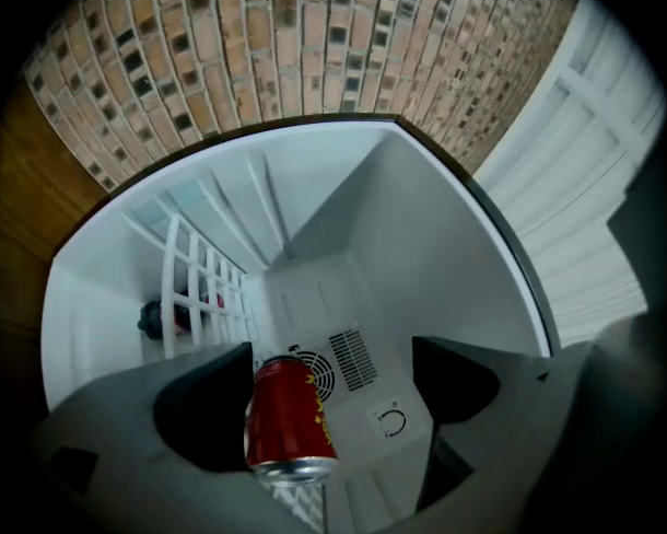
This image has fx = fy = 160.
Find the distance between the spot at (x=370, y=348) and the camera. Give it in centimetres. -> 23.8 centimetres
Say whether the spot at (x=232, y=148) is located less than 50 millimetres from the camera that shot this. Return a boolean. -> False
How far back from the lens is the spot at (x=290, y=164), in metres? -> 0.114 metres
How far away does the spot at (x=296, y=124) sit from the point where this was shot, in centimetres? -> 9.7 centimetres
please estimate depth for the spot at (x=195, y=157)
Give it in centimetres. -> 8.1 centimetres
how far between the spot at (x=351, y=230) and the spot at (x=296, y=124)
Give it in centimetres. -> 15.7 centimetres
